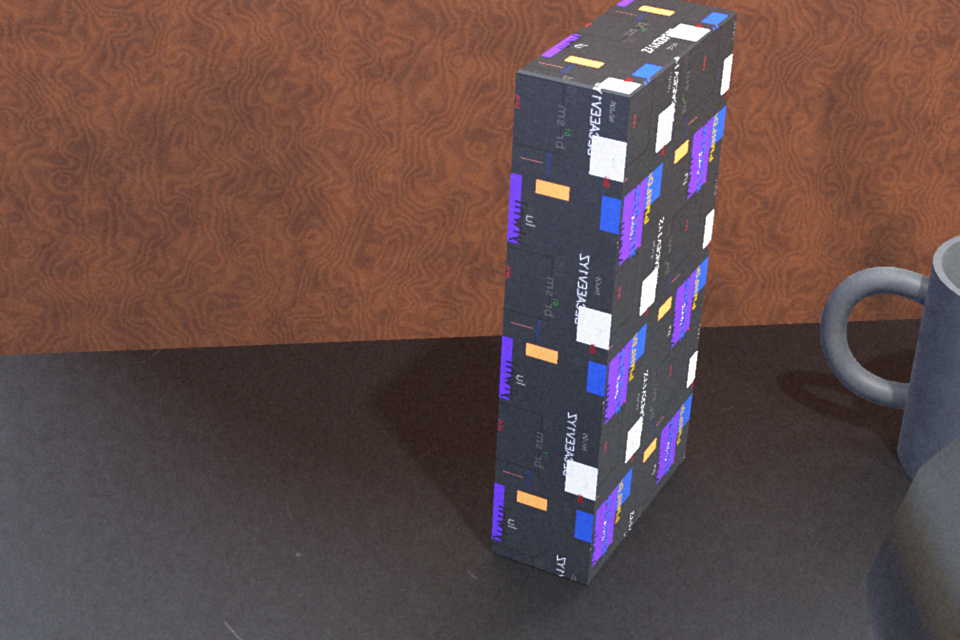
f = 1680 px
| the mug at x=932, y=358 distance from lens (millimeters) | 604 |
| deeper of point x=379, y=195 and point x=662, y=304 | point x=379, y=195 |
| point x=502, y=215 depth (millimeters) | 790 |
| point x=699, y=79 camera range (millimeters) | 530 |
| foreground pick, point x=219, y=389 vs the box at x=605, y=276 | box at x=605, y=276 |
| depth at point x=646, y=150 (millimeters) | 502 |
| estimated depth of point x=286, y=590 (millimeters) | 554 |
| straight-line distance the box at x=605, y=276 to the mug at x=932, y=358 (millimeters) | 160 |
